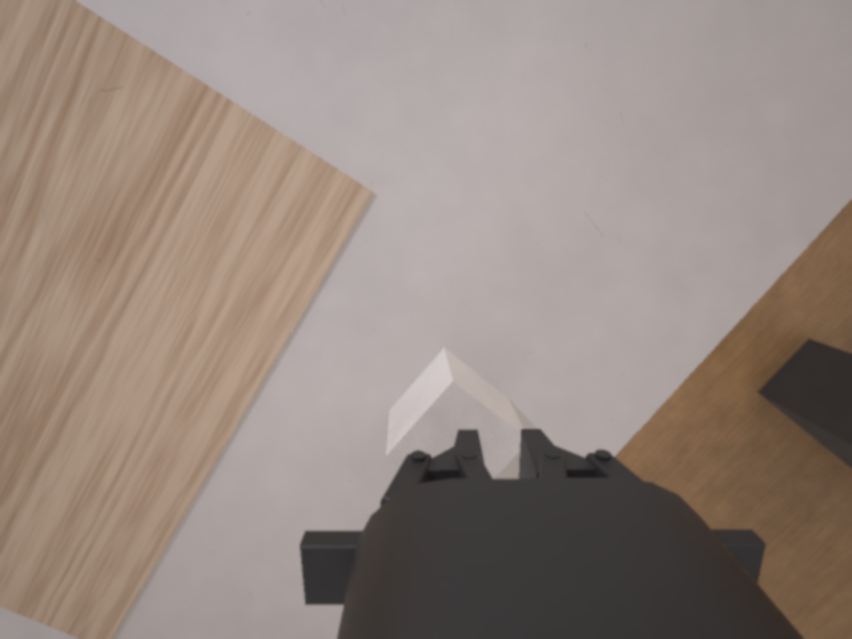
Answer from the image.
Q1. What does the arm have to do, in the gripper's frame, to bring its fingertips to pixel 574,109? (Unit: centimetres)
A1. 3.7 cm right, 12.4 cm up, 6.9 cm forward

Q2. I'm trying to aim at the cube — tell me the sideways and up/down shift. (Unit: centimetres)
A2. 1.6 cm left, 0.7 cm up

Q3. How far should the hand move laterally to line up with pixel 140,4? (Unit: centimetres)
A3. 13.7 cm left

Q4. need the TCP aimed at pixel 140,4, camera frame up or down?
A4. Up

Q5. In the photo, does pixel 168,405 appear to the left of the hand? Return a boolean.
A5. True

